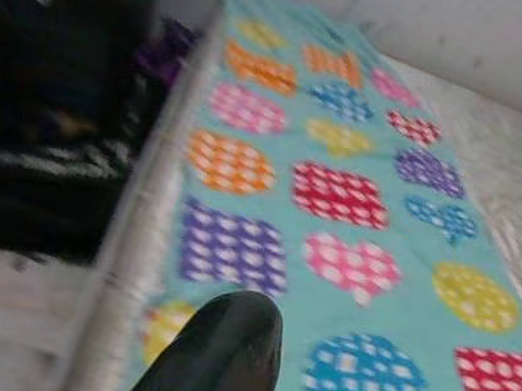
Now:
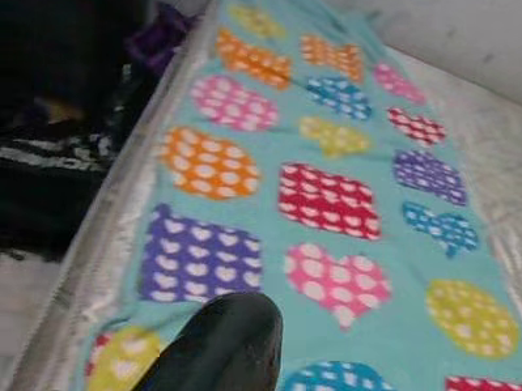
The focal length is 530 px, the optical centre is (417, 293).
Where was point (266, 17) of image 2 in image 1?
[268, 29]
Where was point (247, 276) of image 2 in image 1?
[272, 261]
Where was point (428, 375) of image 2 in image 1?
[438, 346]
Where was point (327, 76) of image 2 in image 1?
[329, 83]
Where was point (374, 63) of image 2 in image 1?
[371, 70]
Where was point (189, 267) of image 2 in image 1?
[220, 253]
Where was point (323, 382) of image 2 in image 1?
[346, 351]
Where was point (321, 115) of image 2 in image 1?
[326, 118]
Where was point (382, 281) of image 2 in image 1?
[392, 265]
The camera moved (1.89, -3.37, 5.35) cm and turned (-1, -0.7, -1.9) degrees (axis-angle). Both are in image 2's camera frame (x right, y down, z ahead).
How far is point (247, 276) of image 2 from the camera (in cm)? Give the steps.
In image 1: (272, 261)
Lens distortion: small
Without the rotation = (272, 261) rotated by (1, 0.7, 1.9) degrees = (280, 247)
Parallax in x = 280 - 247 = 33 px
Pixels from centre = 280 - 417 = -137 px
Depth = (focal length × move right - pixels from centre × move ahead) / parallax = (530 × 1.89 - (-137) × 5.35) / 33 = (1001.7 - (-732.95)) / 33 = 1734.65 / 33 = 52.6 cm
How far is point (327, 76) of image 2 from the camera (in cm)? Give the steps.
In image 1: (329, 83)
Lens distortion: small
Without the rotation = (329, 83) rotated by (1, 0.7, 1.9) degrees = (342, 70)
Parallax in x = 342 - 327 = 15 px
Pixels from centre = 342 - 417 = -75 px
Depth = (focal length × move right - pixels from centre × move ahead) / parallax = (530 × 1.89 - (-75) × 5.35) / 15 = (1001.7 - (-401.25)) / 15 = 1402.95 / 15 = 93.5 cm
